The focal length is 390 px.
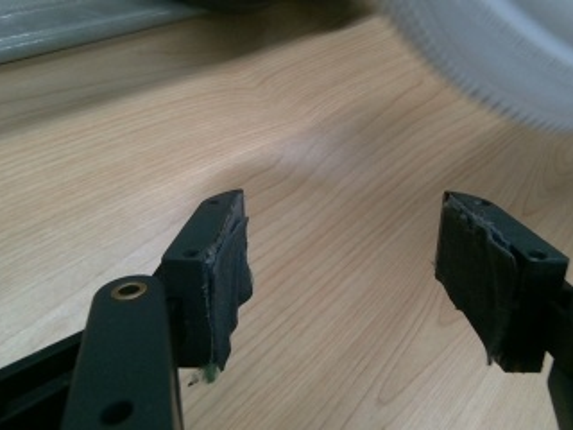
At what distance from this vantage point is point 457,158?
0.279 m

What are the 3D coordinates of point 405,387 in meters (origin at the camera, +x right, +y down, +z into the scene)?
(0.058, 0.084, 0.187)

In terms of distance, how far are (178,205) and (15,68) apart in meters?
0.104

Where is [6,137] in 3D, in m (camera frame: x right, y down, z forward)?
(-0.125, -0.035, 0.176)

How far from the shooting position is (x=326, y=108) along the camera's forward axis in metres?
0.255

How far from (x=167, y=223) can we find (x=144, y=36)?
121 mm

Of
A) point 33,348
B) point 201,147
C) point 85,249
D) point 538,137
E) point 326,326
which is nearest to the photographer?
point 33,348

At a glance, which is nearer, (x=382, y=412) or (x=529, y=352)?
(x=529, y=352)

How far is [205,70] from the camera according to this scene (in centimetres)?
23.4

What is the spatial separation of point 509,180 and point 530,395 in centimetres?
15.4

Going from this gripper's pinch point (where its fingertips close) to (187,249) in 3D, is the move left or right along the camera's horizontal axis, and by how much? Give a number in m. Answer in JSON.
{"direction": "left", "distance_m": 0.035}

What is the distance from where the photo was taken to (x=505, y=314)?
74mm

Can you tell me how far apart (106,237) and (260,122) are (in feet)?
0.353

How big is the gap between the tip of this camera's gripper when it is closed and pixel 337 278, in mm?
93

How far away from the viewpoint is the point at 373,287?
20.6 centimetres

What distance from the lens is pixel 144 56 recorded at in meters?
0.223

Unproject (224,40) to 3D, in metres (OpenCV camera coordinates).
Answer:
(-0.040, -0.113, 0.251)

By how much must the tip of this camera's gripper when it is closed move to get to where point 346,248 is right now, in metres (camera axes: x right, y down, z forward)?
(0.018, 0.012, 0.100)

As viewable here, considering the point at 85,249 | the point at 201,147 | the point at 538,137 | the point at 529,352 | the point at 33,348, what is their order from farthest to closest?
the point at 538,137 → the point at 201,147 → the point at 85,249 → the point at 33,348 → the point at 529,352

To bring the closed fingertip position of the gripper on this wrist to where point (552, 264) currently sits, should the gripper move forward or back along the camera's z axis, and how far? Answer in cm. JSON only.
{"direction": "back", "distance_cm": 4.3}

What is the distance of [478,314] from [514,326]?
0.012 meters

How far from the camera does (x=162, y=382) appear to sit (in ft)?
0.169

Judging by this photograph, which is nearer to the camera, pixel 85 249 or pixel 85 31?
pixel 85 249

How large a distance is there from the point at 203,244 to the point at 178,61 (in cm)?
18.6

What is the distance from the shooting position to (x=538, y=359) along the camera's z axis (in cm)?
7.4

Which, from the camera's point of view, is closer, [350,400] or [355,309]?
[350,400]

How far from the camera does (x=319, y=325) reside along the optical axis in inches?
7.33
